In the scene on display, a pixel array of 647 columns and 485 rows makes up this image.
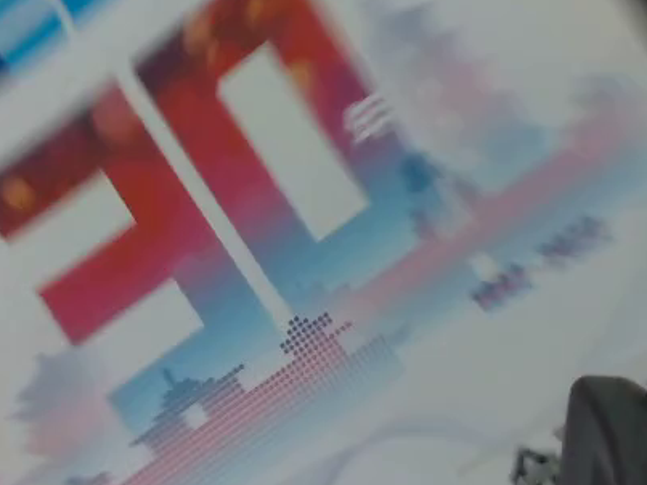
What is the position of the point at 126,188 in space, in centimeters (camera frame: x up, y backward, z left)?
(1.5, -26.3, 5.5)

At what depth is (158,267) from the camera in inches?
10.39

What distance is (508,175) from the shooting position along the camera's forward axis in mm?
260

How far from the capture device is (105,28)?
261 mm

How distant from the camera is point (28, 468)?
0.856ft

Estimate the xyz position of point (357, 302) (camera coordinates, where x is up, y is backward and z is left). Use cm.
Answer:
(-1.6, -26.3, -0.9)

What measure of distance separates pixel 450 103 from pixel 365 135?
0.02 m

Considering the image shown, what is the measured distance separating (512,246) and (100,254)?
11.2cm

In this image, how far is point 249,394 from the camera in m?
0.27

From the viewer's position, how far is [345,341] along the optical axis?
10.37 inches

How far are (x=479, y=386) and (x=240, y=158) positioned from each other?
0.09 meters

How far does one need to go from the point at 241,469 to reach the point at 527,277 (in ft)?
0.31

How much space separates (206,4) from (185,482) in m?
0.13

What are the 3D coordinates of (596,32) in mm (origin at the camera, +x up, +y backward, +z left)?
(56, -258, -72)

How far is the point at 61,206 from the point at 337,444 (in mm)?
100

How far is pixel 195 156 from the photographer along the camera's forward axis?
0.26 metres

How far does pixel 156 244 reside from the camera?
0.865 ft

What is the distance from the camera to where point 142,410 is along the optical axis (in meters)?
0.27
